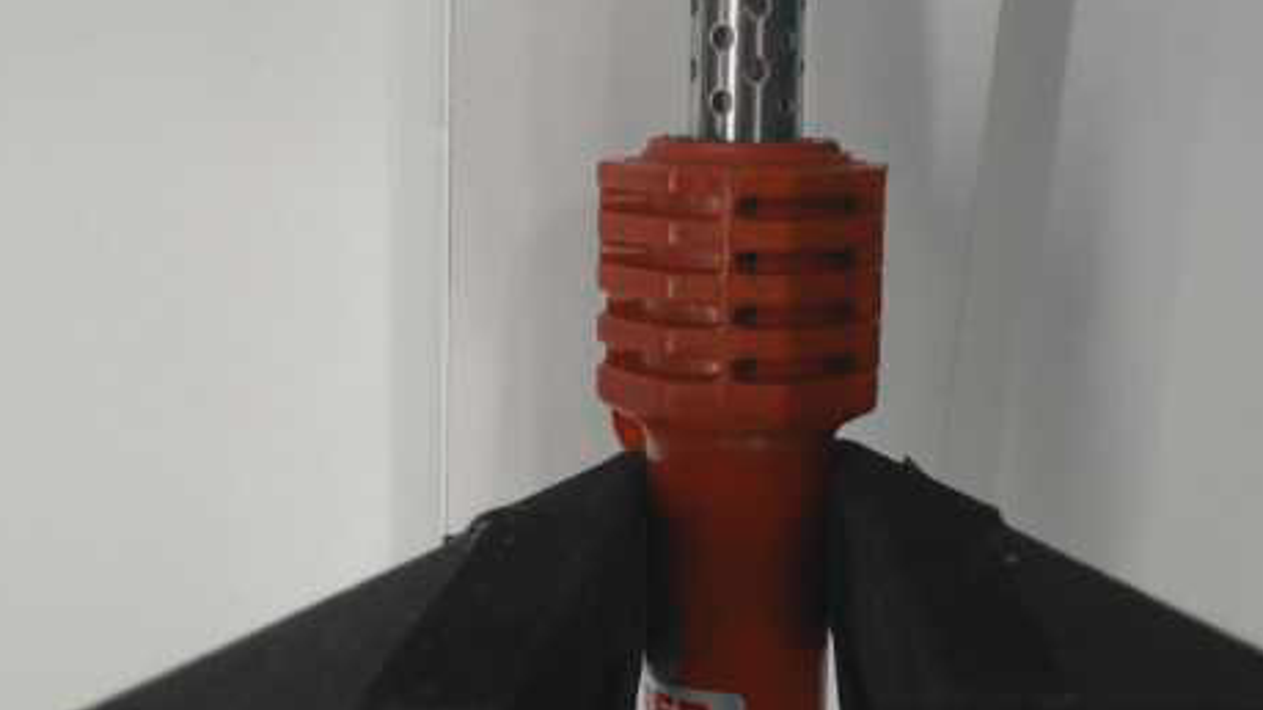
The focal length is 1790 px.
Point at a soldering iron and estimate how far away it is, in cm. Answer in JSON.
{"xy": [733, 634], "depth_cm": 15.5}
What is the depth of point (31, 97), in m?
0.195
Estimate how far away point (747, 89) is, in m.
0.151
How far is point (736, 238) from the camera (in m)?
0.145
